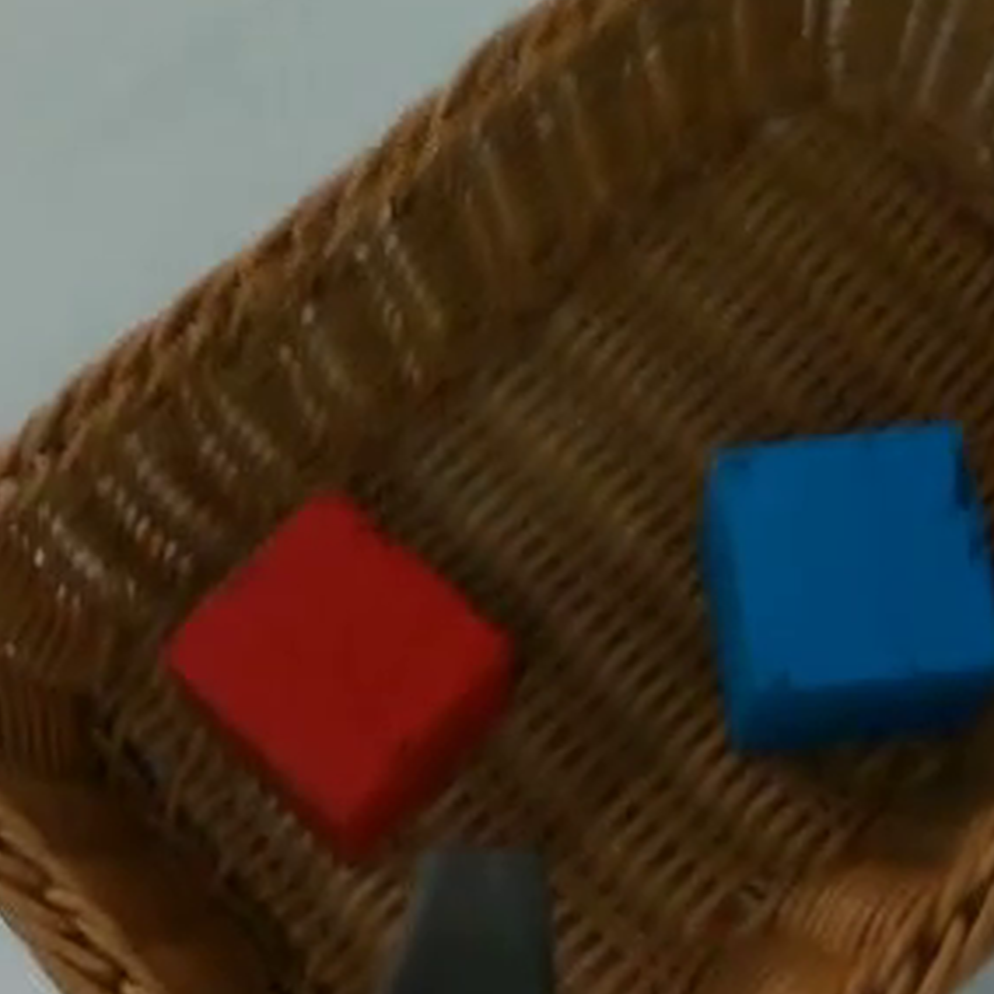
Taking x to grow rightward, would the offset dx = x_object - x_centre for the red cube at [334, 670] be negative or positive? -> negative
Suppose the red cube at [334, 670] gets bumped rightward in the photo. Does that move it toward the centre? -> yes
